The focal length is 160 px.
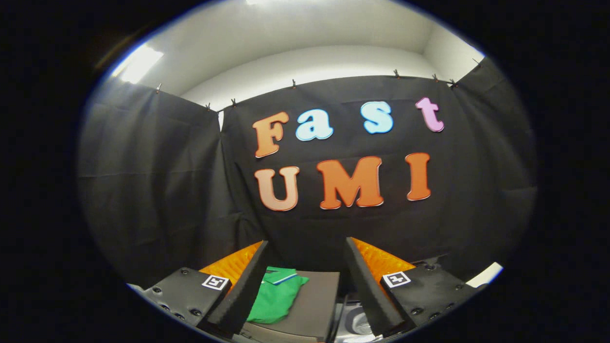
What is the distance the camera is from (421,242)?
715mm

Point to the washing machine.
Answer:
(357, 323)

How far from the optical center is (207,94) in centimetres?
148.4

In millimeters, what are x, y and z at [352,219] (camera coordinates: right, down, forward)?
(283, 330, 873)

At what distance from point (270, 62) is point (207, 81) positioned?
108.3 cm

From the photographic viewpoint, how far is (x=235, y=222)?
39.16 inches

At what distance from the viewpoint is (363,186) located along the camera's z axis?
2.842 ft

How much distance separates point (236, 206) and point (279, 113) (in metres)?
0.84

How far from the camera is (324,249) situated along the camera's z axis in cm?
90.8

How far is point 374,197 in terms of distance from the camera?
84.3cm

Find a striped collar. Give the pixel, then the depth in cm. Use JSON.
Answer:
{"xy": [284, 276], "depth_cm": 44.4}

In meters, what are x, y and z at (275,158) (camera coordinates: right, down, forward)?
(-0.193, -0.102, 1.026)

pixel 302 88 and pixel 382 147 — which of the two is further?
pixel 302 88

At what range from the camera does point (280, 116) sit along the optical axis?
1048 mm

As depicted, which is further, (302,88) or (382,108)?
(302,88)

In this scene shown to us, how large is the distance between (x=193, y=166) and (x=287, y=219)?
0.73 meters

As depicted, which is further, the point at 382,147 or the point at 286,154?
the point at 286,154

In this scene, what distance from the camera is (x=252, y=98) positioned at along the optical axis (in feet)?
3.78

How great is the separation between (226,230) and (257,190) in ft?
1.32
